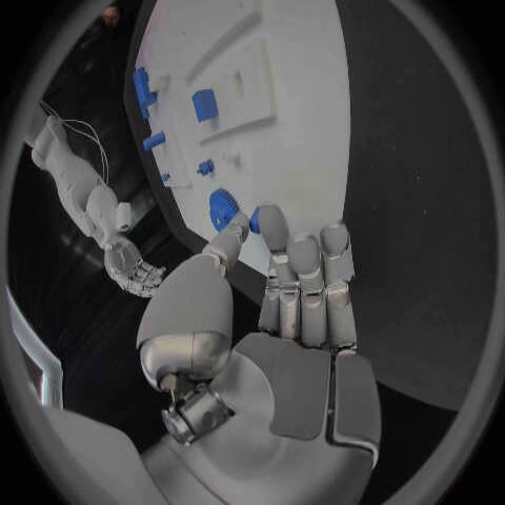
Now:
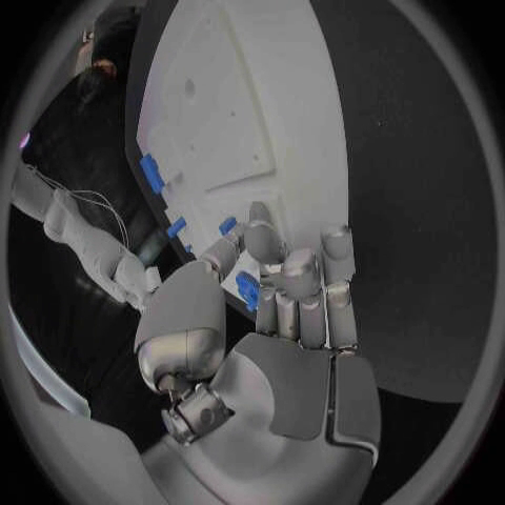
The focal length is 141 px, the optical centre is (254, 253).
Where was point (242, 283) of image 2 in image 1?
[215, 201]
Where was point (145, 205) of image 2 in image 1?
[136, 159]
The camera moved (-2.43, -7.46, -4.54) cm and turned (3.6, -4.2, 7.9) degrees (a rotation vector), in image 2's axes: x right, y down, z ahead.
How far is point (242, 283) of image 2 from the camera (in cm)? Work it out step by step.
In image 1: (215, 201)
Lens distortion: too large to triangulate
Estimated depth ~ 22.4 cm
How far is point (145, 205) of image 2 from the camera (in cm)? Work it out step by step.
In image 1: (136, 159)
Lens distortion: too large to triangulate
Estimated depth ~ 74.7 cm
